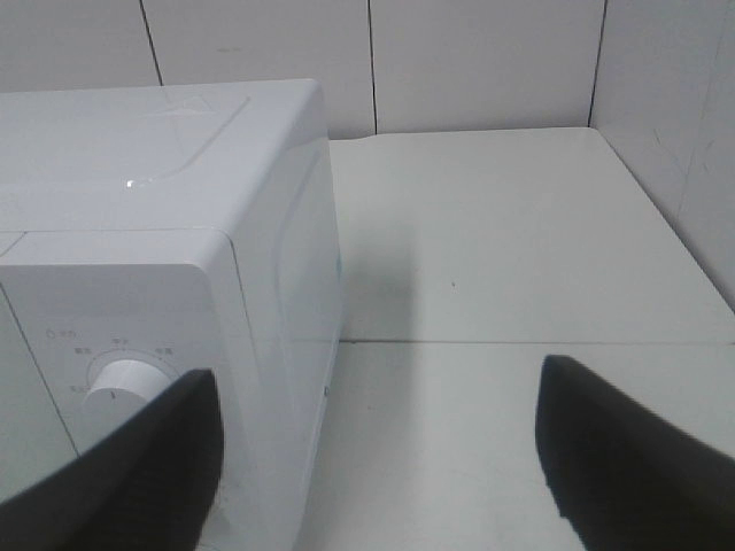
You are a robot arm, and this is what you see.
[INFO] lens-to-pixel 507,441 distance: 392 millimetres
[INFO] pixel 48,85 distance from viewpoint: 830 millimetres
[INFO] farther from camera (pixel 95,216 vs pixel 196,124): pixel 196,124
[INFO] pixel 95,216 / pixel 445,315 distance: 325 millimetres
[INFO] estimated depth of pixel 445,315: 508 millimetres
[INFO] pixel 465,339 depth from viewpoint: 481 millimetres
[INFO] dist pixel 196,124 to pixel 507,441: 289 millimetres
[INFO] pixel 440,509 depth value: 356 millimetres
